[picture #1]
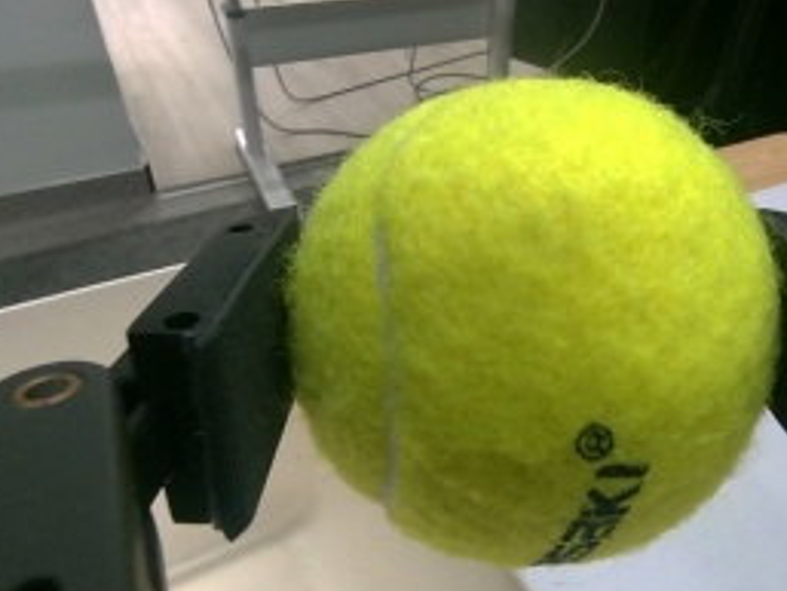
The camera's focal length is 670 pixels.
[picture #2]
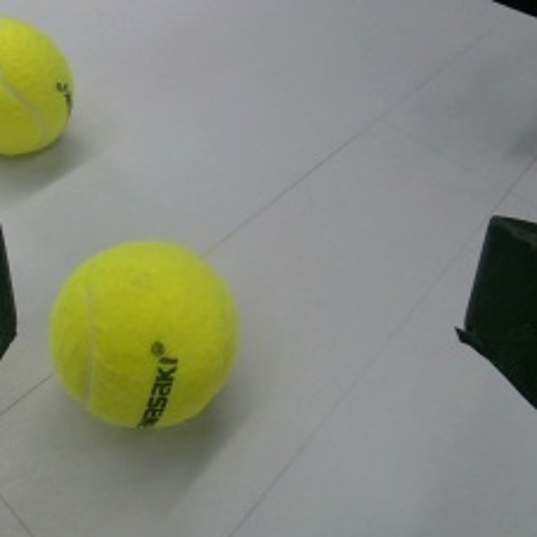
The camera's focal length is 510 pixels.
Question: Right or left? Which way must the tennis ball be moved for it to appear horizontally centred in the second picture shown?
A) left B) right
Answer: B

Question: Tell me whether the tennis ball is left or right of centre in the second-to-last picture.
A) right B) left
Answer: A

